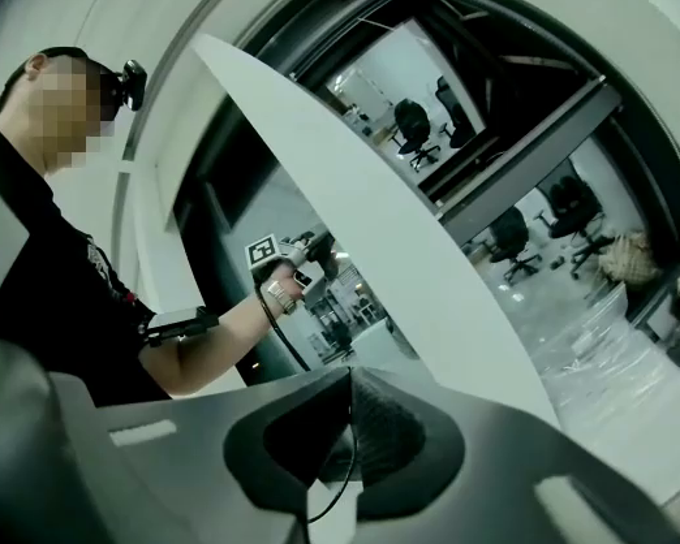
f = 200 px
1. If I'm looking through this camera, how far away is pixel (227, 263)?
42.4 inches
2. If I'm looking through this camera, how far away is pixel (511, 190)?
12.8 inches
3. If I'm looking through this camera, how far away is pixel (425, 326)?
6.9 inches
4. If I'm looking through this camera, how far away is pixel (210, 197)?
47.6 inches
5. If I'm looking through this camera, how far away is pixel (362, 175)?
7.4 inches
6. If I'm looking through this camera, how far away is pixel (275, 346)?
37.1 inches
